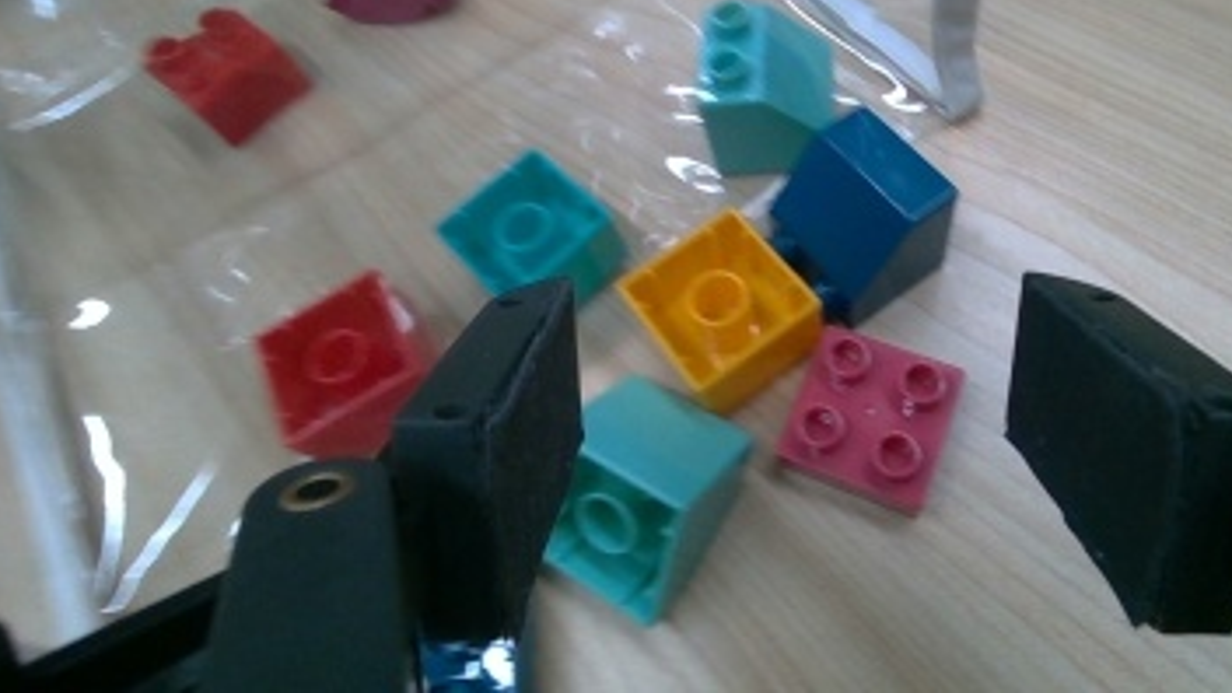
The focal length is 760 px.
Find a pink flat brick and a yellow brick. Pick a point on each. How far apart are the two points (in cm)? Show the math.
Pink flat brick: pixel (873, 418), depth: about 15.7 cm
Yellow brick: pixel (722, 306), depth: about 16.6 cm
Offset in the image plane: about 3.9 cm
Depth offset = 16.6 - 15.7 = 0.9 cm
Distance = sqrt(offset in the image plane^2 + depth offset^2) = sqrt(3.9^2 + 0.9^2) = 4.0 cm
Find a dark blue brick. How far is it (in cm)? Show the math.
Pixel: (866, 211)
Opposite edges: (809, 149), (916, 282)
Size in the image = sqrt((916 - 809)^2 + (282 - 149)^2) = 171 px
True size: about 3.9 cm
Depth = focal length * true size / size in the image = 760 * 3.9 / 171 = 17.3 cm
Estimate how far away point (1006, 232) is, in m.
0.18
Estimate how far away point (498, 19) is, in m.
0.24
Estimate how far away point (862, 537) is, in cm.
15.6
